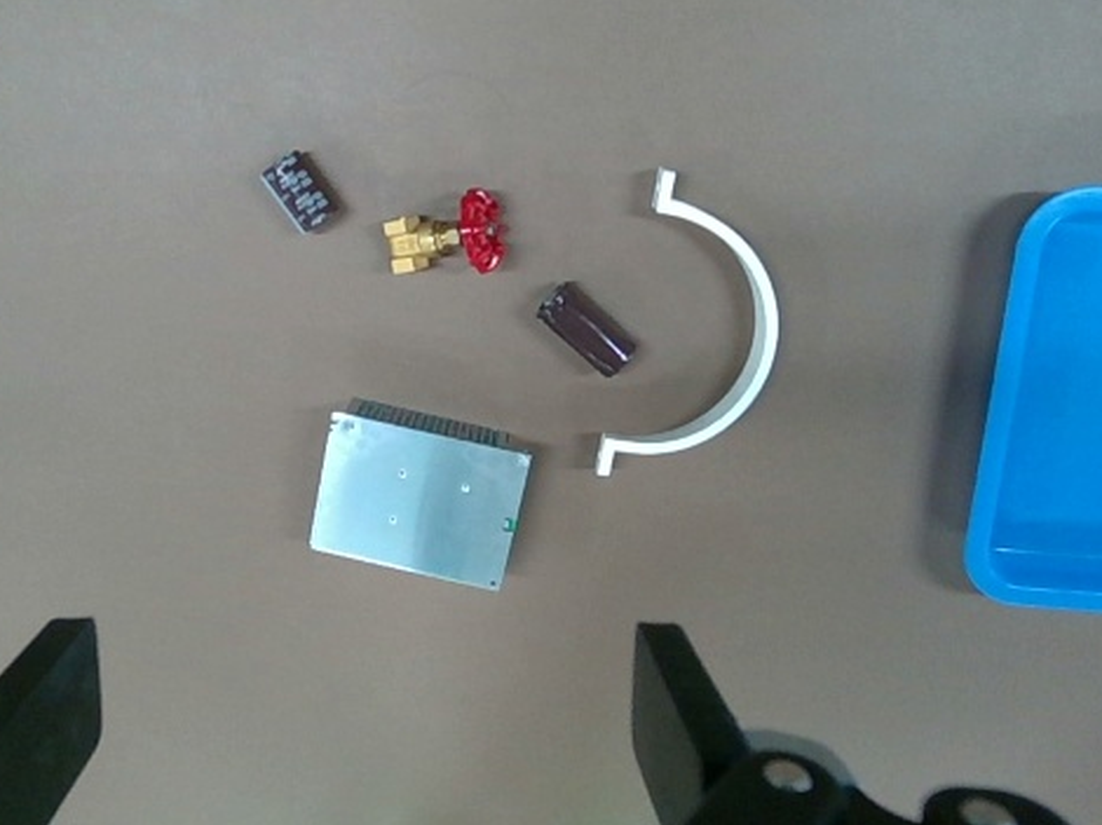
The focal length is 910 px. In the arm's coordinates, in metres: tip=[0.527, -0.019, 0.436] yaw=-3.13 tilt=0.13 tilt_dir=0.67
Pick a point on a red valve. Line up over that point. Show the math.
Red valve: pixel (479, 226)
Going straight down, the gripper lands at: (477, 310)
Offset right in the image ≈ 0.004 m
Offset up in the image ≈ 0.057 m
Image right, in the arm's axes = (cos(yaw), sin(yaw)) = (cos(-3.13), sin(-3.13)) = (-1.000, -0.012)
Image up, in the arm's axes = (-sin(yaw), cos(yaw)) = (0.012, -1.000)
Move = offset right × image right + offset up × image up = 0.004 × (-1.000, -0.012) + 0.057 × (0.012, -1.000) = (-0.003, -0.057) m
Target = tip + move = (0.527, -0.019) + (-0.003, -0.057) = (0.524, -0.076) m
Length of the move = √((-0.003)² + (-0.057)²) = 0.057 m
Lined up already (within 0.02 m)? 0.057 ≥ 0.02, so no
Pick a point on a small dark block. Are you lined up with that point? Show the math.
Small dark block: pixel (568, 308)
Going straight down, the gripper lands at: (477, 310)
Offset right in the image ≈ 0.058 m
Offset up in the image ≈ 0.004 m
Image right, in the arm's axes = (cos(yaw), sin(yaw)) = (cos(-3.13), sin(-3.13)) = (-1.000, -0.012)
Image up, in the arm's axes = (-sin(yaw), cos(yaw)) = (0.012, -1.000)
Move = offset right × image right + offset up × image up = 0.058 × (-1.000, -0.012) + 0.004 × (0.012, -1.000) = (-0.058, -0.005) m
Target = tip + move = (0.527, -0.019) + (-0.058, -0.005) = (0.469, -0.024) m
Length of the move = √((-0.058)² + (-0.005)²) = 0.058 m
Lined up (within 0.02 m)? 0.058 ≥ 0.02, so no
